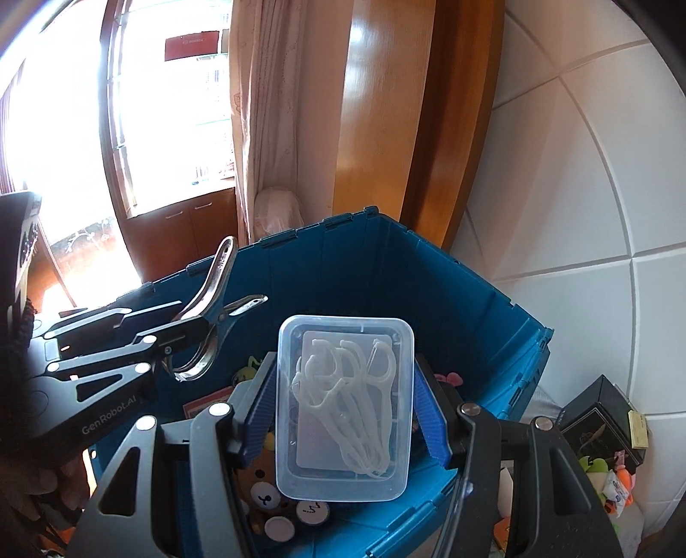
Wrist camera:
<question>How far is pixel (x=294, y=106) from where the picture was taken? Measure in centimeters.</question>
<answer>Approx. 108.3 cm</answer>
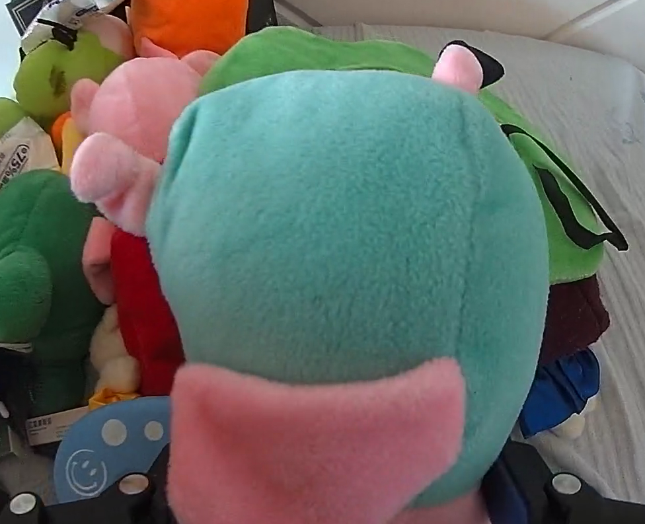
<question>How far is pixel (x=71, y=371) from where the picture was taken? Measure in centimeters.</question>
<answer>Approx. 20.6 cm</answer>
